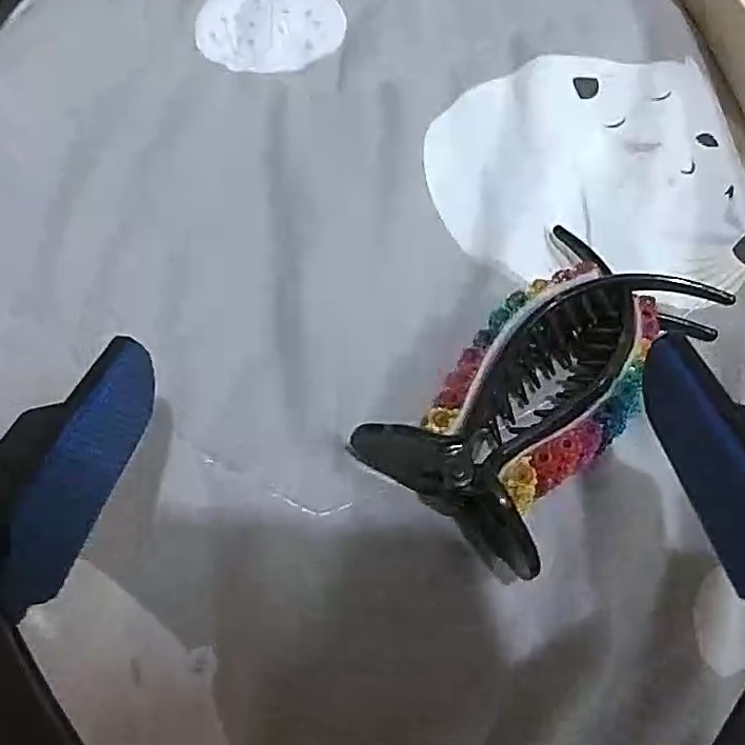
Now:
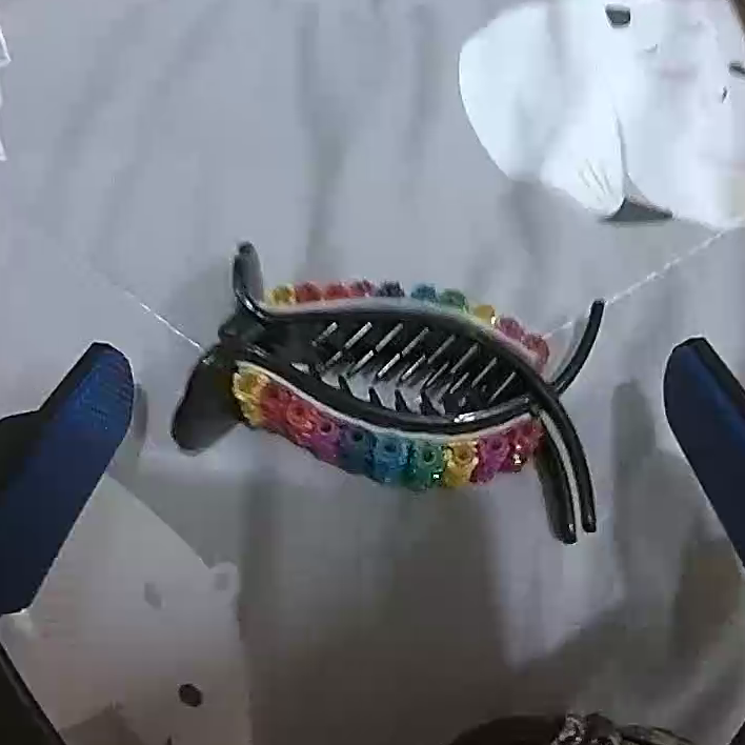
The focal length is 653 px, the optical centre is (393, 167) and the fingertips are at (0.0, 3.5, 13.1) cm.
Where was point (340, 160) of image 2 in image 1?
[308, 245]
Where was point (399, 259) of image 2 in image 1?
[363, 343]
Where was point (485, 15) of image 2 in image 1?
[452, 92]
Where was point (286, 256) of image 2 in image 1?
[254, 341]
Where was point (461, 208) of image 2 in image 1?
[426, 293]
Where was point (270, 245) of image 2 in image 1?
[239, 331]
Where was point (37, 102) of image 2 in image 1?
[12, 188]
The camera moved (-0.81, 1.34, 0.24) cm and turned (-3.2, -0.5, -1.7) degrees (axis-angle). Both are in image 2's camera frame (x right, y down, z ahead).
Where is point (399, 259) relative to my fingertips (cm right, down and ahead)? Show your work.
Same point in image 1: (363, 343)
Lens distortion: too large to triangulate
Estimated depth ≈ 15.2 cm
Right of the camera = (x - centre x) * depth / focal length = (399 - 393) * 15.2 / 653 = 0.1 cm
Down from the camera = (y - centre y) * depth / focal length = (259 - 167) * 15.2 / 653 = 2.1 cm
Offset = (right, down, depth) - fingertips = (0.1, 2.1, 15.2) - (0.0, 3.5, 13.1) = (0.1, -1.4, 2.1) cm
Between the fingers? no
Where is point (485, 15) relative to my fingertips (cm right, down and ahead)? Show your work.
Same point in image 1: (452, 92)
Lens distortion: too large to triangulate
Estimated depth ≈ 20.9 cm
Right of the camera = (x - centre x) * depth / focal length = (485 - 393) * 20.9 / 653 = 2.9 cm
Down from the camera = (y - centre y) * depth / focal length = (15 - 167) * 20.9 / 653 = -4.9 cm
Offset = (right, down, depth) - fingertips = (2.9, -4.9, 20.9) - (0.0, 3.5, 13.1) = (2.9, -8.4, 7.8) cm
Between the fingers? no
